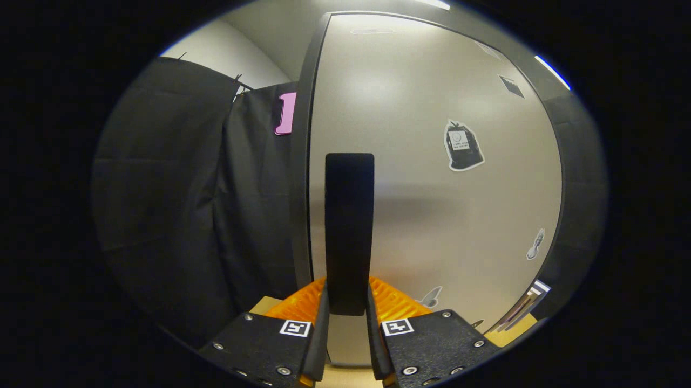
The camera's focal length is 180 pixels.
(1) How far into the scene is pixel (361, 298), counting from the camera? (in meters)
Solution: About 0.108 m.
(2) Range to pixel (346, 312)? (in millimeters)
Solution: The camera is 110 mm from pixel (346, 312).
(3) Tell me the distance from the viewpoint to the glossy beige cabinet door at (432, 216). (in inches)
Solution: 5.7 in from the camera.
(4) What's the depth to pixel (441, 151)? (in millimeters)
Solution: Maybe 139 mm.
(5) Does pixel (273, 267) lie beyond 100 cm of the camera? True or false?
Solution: False
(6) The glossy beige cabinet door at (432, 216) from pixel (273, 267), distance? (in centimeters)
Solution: Just about 91.4 cm.
